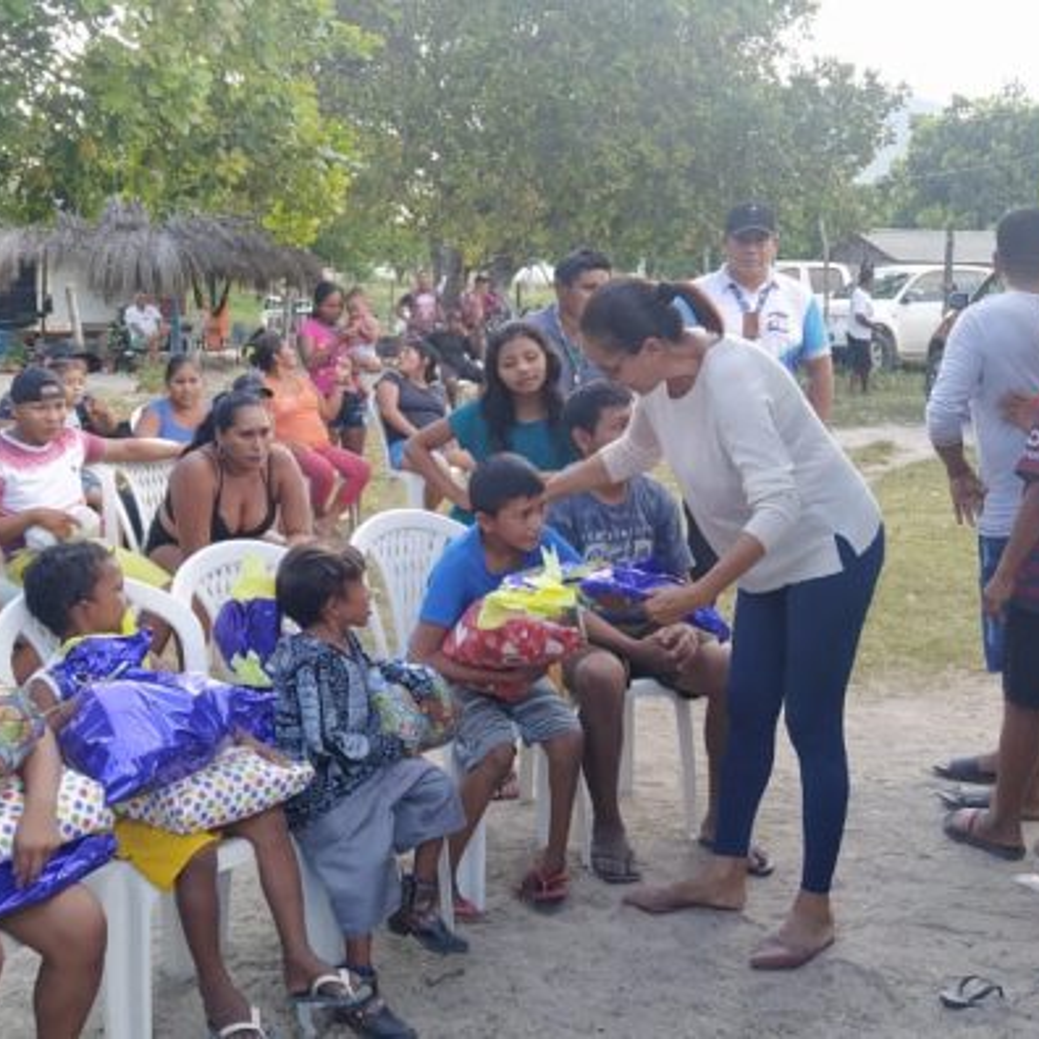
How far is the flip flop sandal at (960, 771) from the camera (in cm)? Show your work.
Opposite edges: (931, 771), (996, 770)
Physical size ~ 21.8 cm
Size in pixels = sqrt((996 - 931)**2 + (771 - 770)**2) = 65 px
Focal length ~ 1600 px
Depth = focal length * physical size / size in pixels = 1600 * 21.8 / 65 = 536.6 cm
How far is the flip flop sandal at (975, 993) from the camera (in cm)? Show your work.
Opposite edges: (938, 1003), (999, 983)
Physical size ~ 14.9 cm
Size in pixels = sqrt((999 - 938)**2 + (1003 - 983)**2) = 64 px
Depth = focal length * physical size / size in pixels = 1600 * 14.9 / 64 = 372.5 cm
